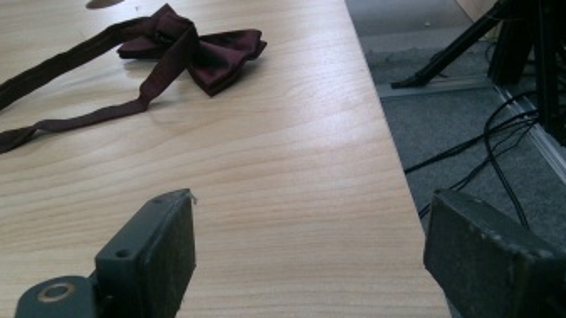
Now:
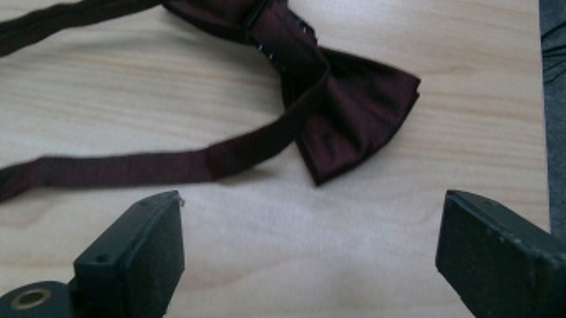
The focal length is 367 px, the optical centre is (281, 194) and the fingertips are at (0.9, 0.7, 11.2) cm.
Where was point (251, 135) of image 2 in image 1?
[157, 66]
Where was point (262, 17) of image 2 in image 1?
[161, 20]
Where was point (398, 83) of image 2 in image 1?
[247, 36]
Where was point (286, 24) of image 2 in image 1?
[172, 17]
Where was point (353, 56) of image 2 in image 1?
[219, 34]
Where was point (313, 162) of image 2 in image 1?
[200, 79]
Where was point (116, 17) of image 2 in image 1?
[92, 60]
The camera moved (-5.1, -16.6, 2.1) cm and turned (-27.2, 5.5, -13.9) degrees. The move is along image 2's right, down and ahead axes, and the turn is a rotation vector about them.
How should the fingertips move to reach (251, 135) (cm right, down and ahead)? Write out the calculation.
In image 1: (157, 66)
Lens distortion: small
Corrected for the turn = (157, 66) rotated by (27.2, -5.5, 13.9) degrees = (134, -255)
Parallax in y = -255 - 135 = -390 px
Pixels from centre = -255 - 194 = -449 px
Depth = (focal length * move down - pixels from centre * move ahead) / parallax = (367 * (-16.6) - (-449) * 2.1) / (-390) = (-6092.2 - (-942.9)) / (-390) = -5149.3 / (-390) = 13.2 cm
Right of the camera = (x - centre x) * depth / focal length = (251 - 281) * 13.2 / 367 = -1.1 cm
Down from the camera = (y - centre y) * depth / focal length = (135 - 194) * 13.2 / 367 = -2.1 cm
Offset = (right, down, depth) - fingertips = (-1.1, -2.1, 13.2) - (0.9, 0.7, 11.2) = (-2.0, -2.8, 2.0) cm
Between the fingers? no
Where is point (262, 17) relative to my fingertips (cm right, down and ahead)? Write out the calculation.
In image 1: (161, 20)
Lens distortion: small
Corrected for the turn = (161, 20) rotated by (27.2, -5.5, 13.9) degrees = (146, -355)
Parallax in y = -355 - 17 = -372 px
Pixels from centre = -355 - 194 = -549 px
Depth = (focal length * move down - pixels from centre * move ahead) / parallax = (367 * (-16.6) - (-549) * 2.1) / (-372) = (-6092.2 - (-1152.9)) / (-372) = -4939.3 / (-372) = 13.3 cm
Right of the camera = (x - centre x) * depth / focal length = (262 - 281) * 13.3 / 367 = -0.7 cm
Down from the camera = (y - centre y) * depth / focal length = (17 - 194) * 13.3 / 367 = -6.4 cm
Offset = (right, down, depth) - fingertips = (-0.7, -6.4, 13.3) - (0.9, 0.7, 11.2) = (-1.6, -7.1, 2.1) cm
Between the fingers? no
